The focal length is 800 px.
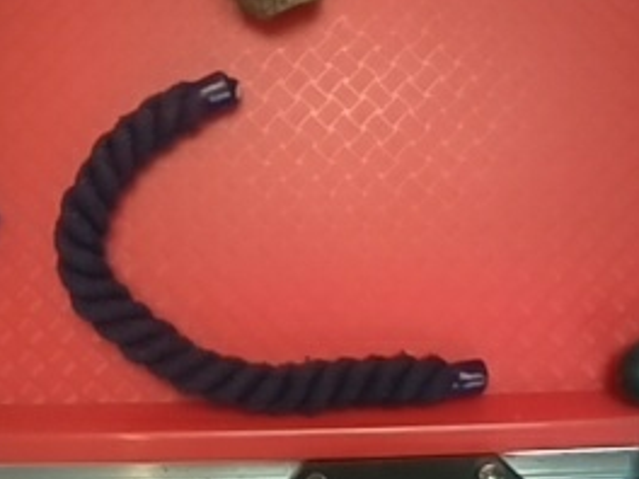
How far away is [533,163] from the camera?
0.30 metres

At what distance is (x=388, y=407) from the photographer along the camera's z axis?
287 millimetres

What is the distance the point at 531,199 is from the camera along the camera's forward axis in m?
0.30

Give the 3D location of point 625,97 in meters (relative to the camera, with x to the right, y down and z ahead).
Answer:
(0.119, -0.055, 0.307)

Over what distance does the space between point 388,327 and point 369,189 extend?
5.3cm

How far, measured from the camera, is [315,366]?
0.29 m

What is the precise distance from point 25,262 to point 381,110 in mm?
147

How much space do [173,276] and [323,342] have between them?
0.06 metres

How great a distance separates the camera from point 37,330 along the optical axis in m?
0.30

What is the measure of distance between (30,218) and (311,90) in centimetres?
11.8

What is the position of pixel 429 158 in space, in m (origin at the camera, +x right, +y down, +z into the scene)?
(0.042, -0.031, 0.306)

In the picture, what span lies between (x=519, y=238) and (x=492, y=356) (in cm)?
4.6

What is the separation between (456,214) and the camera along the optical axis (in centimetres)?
30.4

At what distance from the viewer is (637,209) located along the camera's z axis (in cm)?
30.3

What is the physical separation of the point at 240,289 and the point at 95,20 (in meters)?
0.12

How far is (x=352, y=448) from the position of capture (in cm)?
28.3

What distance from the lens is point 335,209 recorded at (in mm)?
305

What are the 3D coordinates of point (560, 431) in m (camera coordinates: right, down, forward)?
(0.085, 0.068, 0.278)
